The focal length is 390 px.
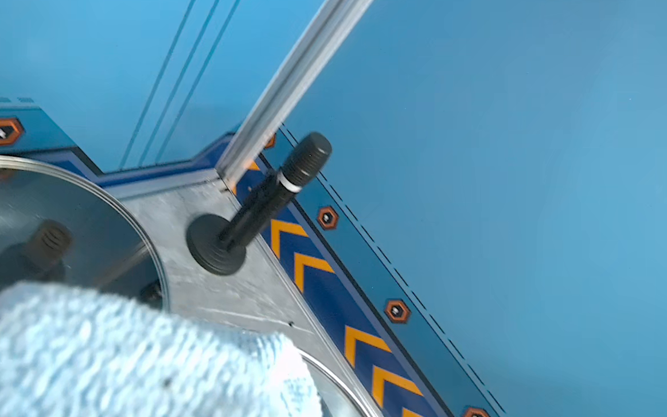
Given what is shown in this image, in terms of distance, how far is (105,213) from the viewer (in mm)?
439

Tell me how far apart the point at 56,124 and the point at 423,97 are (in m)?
0.520

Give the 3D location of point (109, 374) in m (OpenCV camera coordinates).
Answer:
(-0.035, 0.024, 0.053)

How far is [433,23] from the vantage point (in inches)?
24.31

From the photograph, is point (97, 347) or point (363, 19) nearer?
point (97, 347)

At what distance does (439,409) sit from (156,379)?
2.481 ft

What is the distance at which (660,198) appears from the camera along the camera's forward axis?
21.61 inches

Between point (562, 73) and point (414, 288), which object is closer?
point (562, 73)

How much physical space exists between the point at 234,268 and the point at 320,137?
0.902ft

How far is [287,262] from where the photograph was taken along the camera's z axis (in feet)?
2.674

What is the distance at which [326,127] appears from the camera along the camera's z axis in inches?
28.37

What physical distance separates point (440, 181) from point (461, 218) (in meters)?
0.061

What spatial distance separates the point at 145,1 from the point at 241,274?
1.352 feet

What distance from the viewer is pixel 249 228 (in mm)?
572

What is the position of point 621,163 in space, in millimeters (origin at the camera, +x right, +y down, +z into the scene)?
(328, -47, 558)

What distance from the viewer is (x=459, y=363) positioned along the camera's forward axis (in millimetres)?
689

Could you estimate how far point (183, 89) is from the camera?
55.0 centimetres

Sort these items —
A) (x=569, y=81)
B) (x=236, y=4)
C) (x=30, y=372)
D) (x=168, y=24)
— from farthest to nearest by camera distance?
1. (x=569, y=81)
2. (x=236, y=4)
3. (x=168, y=24)
4. (x=30, y=372)

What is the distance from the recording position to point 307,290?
802mm

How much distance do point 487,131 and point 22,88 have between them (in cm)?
59.3

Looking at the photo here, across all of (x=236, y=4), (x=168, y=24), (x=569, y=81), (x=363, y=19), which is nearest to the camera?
(x=168, y=24)

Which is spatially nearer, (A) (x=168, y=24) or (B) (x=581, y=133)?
(A) (x=168, y=24)

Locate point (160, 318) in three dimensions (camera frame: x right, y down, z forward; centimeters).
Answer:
(-3.0, 1.8, 6.2)
